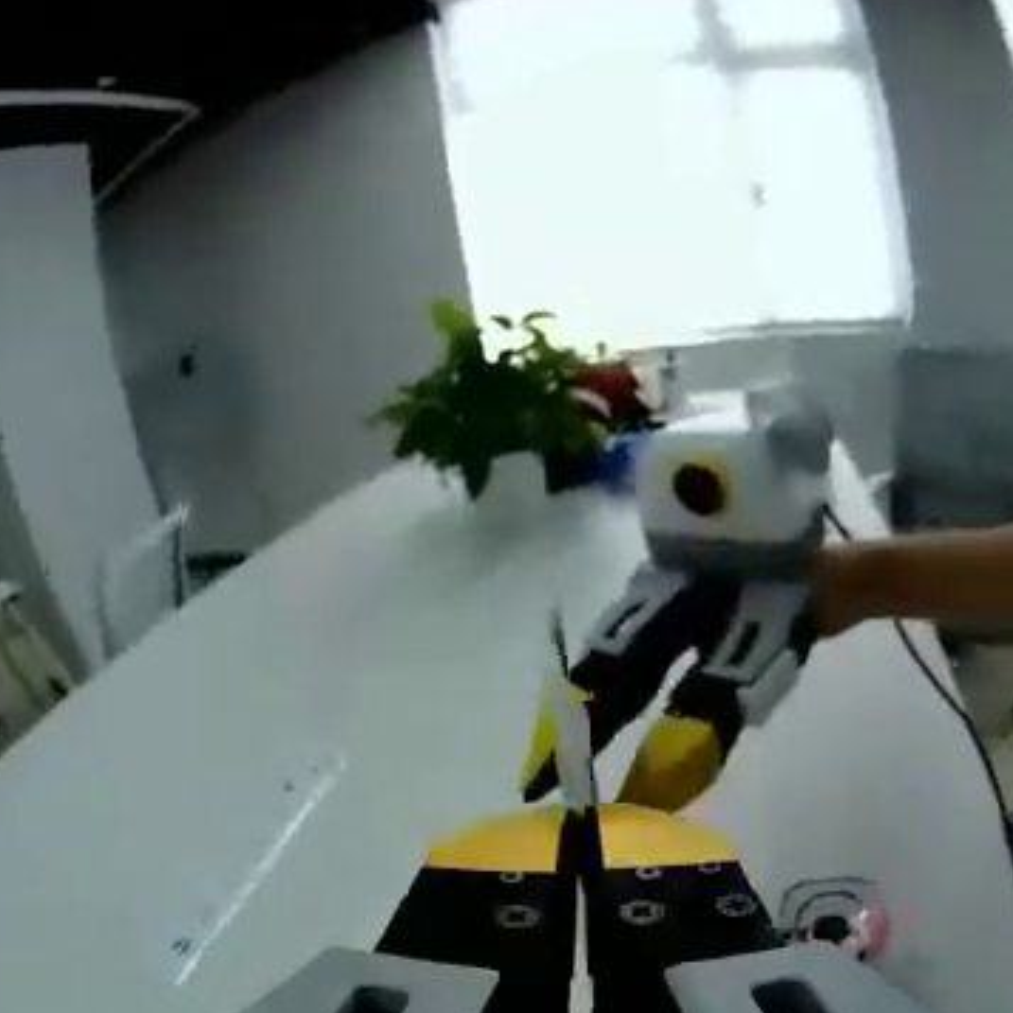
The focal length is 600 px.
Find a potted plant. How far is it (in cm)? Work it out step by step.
Location: (495, 401)
Edges: (435, 367), (597, 450)
Size in pixels = √((597 - 435)² + (450 - 367)²) = 182 px
Real size ≈ 31.2 cm
Distance = focal length · real size / size in pixels = 600 · 31.2 / 182 = 102.9 cm
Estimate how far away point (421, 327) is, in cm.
232.7
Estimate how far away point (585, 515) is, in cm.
101.6
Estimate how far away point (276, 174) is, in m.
2.117
